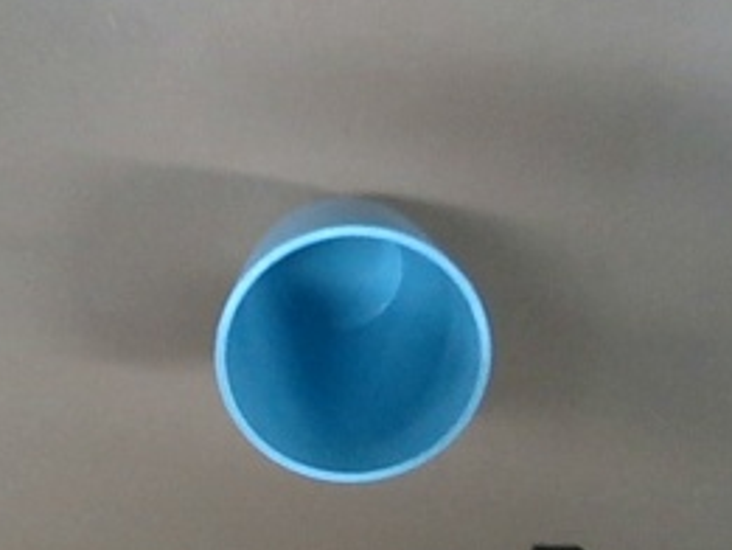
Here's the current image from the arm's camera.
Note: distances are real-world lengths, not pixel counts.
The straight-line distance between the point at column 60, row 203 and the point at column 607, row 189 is 206 mm.
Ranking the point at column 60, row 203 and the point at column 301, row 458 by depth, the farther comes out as the point at column 60, row 203.
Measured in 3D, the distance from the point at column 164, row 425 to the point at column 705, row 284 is 216 mm.
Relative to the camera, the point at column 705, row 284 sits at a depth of 428 mm.
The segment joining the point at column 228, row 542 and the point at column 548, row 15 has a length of 241 mm.
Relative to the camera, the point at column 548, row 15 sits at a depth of 396 mm.
